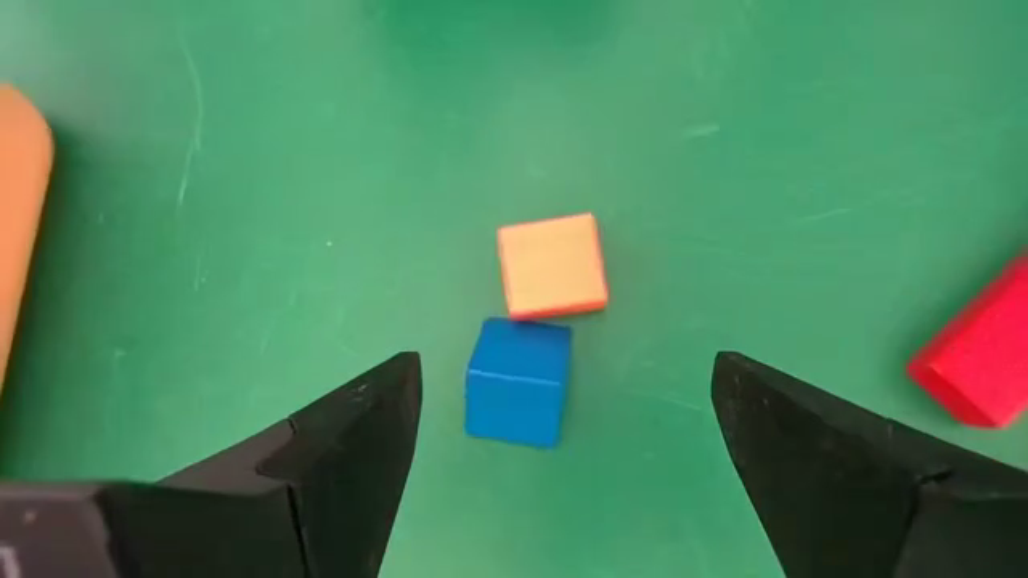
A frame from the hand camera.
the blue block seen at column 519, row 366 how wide 2.9 centimetres
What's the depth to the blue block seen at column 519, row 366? Estimated at 15.6 centimetres.
